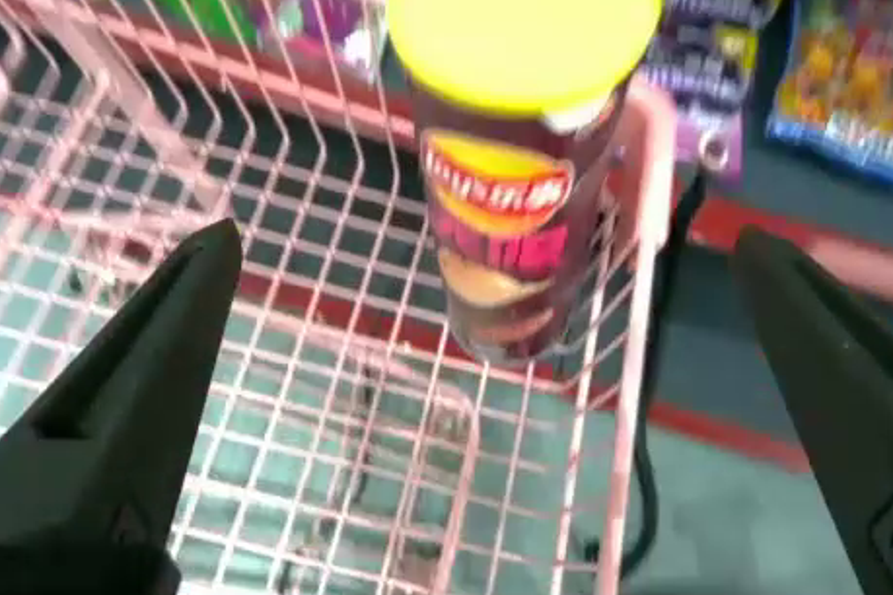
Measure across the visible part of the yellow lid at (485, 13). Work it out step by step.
True size ≈ 7.2 cm
Edges: (388, 13), (658, 13)
Size in pixels = 658 − 388 = 270 px
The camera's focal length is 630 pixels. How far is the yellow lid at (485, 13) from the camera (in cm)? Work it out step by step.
Distance from the camera = focal length × true size / size in pixels = 630 × 7.2 / 270 = 16.8 cm
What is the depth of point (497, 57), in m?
0.161
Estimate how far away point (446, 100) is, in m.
0.164
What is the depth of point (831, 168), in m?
0.525
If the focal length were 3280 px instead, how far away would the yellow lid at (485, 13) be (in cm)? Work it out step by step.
Distance from the camera = focal length × true size / size in pixels = 3280 × 7.2 / 270 = 87.5 cm
